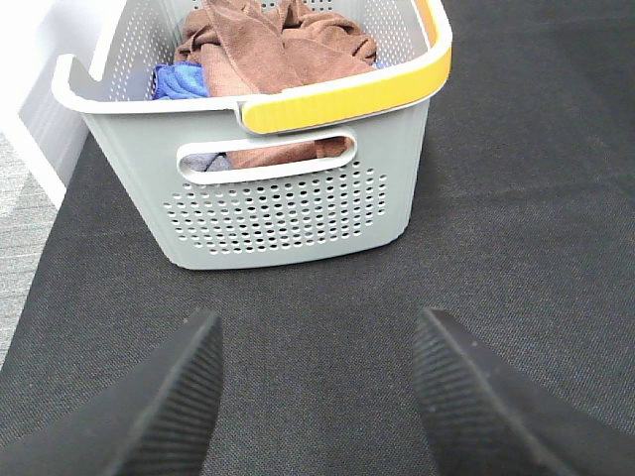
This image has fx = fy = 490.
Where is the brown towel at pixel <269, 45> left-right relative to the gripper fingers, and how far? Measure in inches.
Left: 1.6 inches
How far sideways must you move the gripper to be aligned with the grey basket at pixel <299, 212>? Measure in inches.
Left: 0.4 inches
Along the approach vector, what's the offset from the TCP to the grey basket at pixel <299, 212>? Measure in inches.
Roughly 10.1 inches
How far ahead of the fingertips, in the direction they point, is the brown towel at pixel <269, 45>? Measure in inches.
Roughly 17.2 inches
